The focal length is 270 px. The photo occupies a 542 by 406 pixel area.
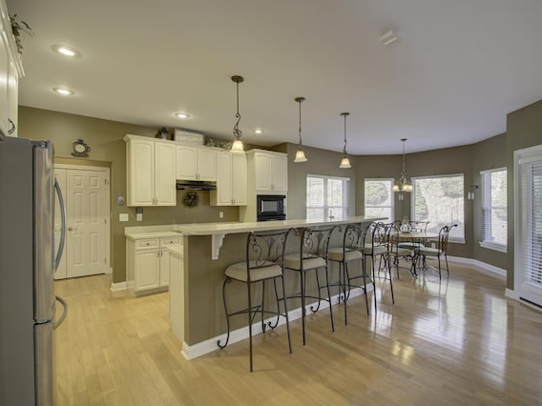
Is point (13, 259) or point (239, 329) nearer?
point (13, 259)

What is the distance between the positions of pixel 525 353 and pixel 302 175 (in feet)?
15.3

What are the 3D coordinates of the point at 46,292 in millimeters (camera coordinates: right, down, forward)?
(-1210, 481, 1494)

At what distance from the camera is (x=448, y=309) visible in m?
3.44

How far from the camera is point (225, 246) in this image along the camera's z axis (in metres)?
2.66

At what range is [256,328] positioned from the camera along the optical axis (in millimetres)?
2852

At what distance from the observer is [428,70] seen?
8.82 ft

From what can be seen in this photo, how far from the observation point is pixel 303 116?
166 inches

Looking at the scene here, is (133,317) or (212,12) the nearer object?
(212,12)

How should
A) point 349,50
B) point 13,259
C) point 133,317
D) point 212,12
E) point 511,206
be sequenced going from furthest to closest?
1. point 511,206
2. point 133,317
3. point 349,50
4. point 212,12
5. point 13,259

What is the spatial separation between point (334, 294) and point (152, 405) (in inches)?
97.8

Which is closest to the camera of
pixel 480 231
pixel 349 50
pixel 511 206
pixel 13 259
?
pixel 13 259

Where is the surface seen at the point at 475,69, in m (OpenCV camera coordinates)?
(2.06, -1.35, 2.67)

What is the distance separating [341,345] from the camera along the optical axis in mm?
2597

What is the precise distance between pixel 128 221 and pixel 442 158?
22.9 ft

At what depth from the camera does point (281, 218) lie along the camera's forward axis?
228 inches

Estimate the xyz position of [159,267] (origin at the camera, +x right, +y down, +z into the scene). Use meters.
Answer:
(-1.69, 0.98, 4.19)

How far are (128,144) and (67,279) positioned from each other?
2.66 metres

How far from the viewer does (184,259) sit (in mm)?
2454

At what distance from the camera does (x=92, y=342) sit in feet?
8.97

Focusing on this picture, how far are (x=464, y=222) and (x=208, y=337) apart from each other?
630cm

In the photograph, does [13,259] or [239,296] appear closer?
[13,259]

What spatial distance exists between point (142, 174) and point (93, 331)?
7.51ft
